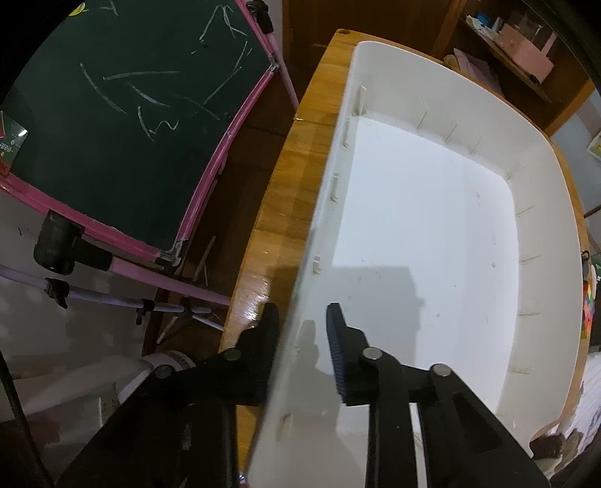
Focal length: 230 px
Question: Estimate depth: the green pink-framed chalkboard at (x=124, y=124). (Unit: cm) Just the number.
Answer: 19.0

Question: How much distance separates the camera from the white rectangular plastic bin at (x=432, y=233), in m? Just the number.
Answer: 0.177

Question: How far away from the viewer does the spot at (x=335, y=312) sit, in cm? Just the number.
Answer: 10.7

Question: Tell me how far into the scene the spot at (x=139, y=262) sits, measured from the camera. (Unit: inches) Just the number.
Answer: 10.3

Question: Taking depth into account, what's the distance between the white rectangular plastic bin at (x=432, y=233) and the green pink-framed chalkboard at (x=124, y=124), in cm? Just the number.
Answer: 35.5

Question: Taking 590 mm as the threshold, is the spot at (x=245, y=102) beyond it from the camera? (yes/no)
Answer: no

